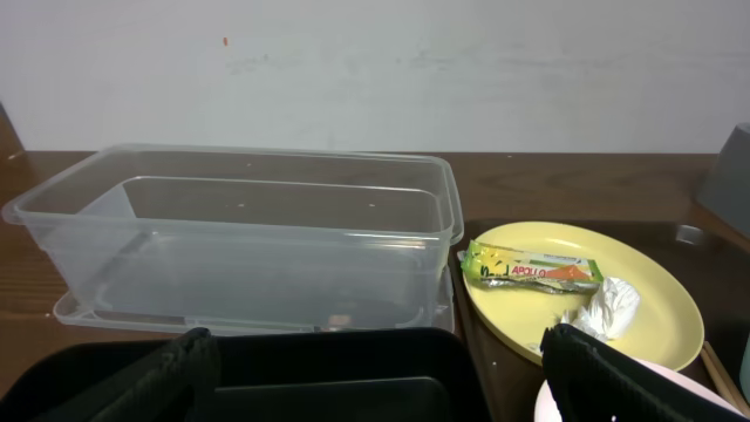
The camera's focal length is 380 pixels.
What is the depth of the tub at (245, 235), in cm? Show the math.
Actual span ≈ 29.5 cm
Opposite edges: (31, 233), (448, 248)
Span in the image = √((448 − 31)² + (248 − 233)²) = 417 px
Distance = focal length × actual span / span in the image = 380 × 29.5 / 417 = 26.9 cm
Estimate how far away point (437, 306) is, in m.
0.318
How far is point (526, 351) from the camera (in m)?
0.277
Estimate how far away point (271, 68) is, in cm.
53.6
